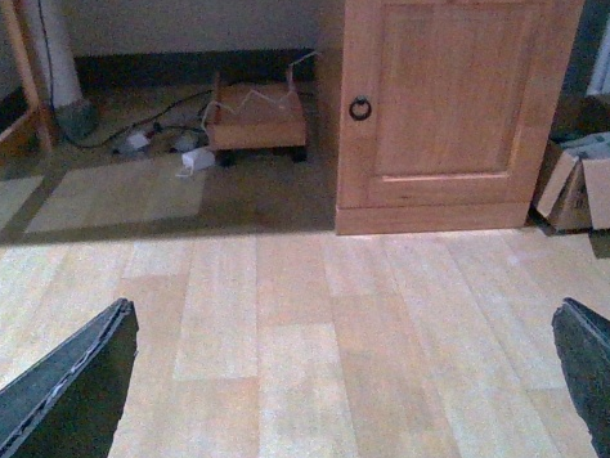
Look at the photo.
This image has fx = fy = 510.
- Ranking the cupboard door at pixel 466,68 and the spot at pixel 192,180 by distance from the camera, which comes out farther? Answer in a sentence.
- The spot at pixel 192,180 is the farther one.
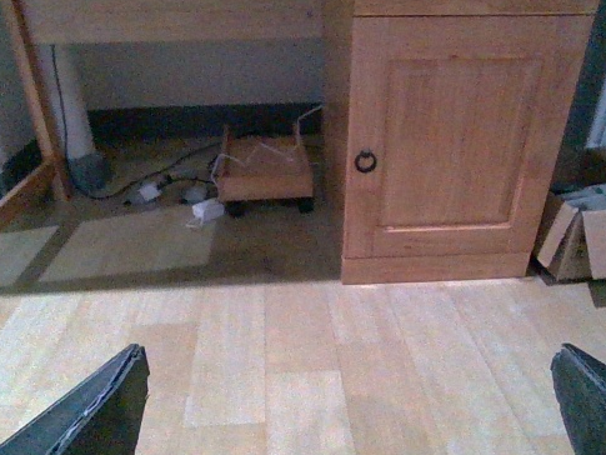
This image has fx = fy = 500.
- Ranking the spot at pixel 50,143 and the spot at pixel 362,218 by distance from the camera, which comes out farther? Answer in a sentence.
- The spot at pixel 50,143 is the farther one.
